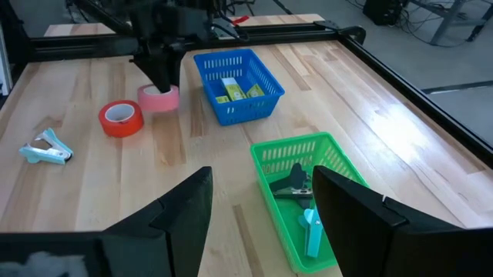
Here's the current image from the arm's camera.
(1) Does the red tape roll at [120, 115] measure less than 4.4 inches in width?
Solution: yes
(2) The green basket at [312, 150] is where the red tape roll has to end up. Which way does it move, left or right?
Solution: right
